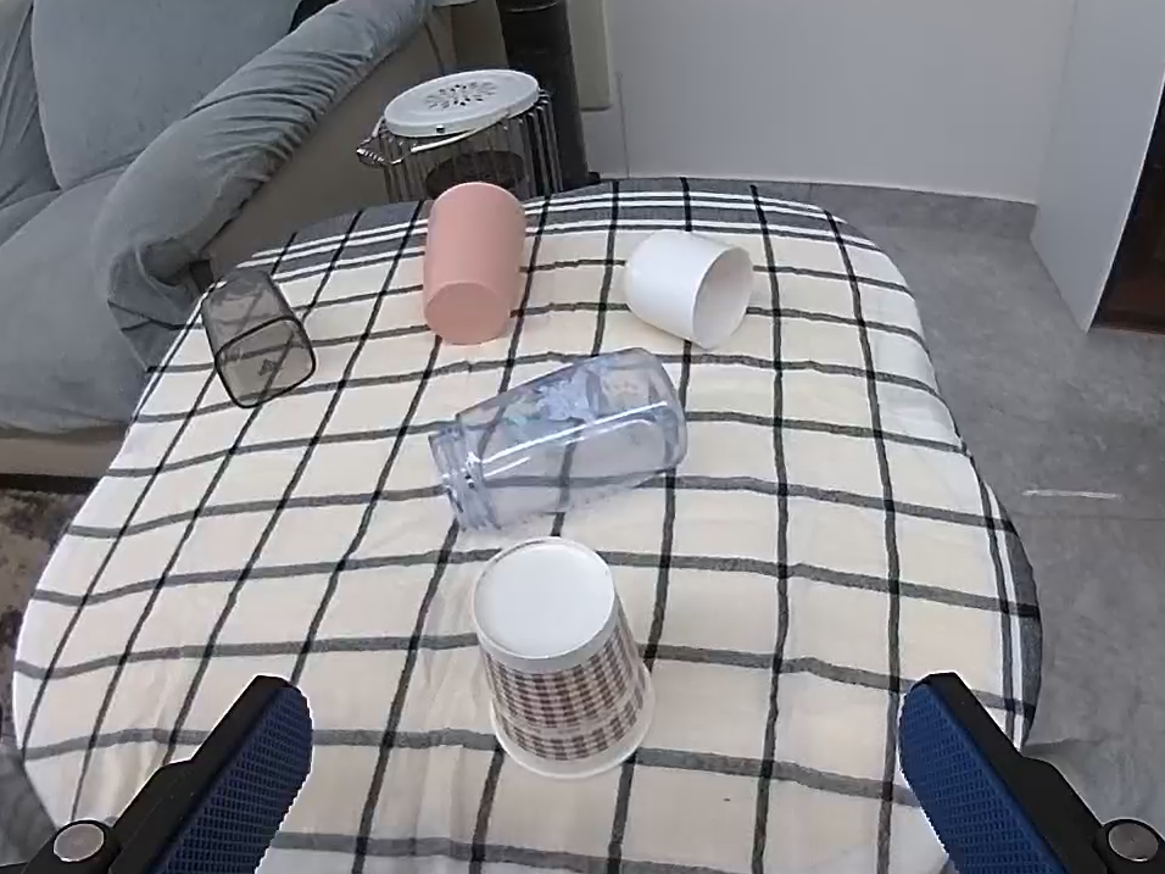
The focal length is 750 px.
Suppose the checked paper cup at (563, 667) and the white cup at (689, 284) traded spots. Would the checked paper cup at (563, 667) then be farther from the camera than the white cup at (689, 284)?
yes

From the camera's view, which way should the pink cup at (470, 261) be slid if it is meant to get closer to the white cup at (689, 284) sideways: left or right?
right

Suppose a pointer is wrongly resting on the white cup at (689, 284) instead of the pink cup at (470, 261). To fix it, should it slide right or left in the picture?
left

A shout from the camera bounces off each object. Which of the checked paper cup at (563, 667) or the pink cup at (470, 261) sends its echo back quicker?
the checked paper cup

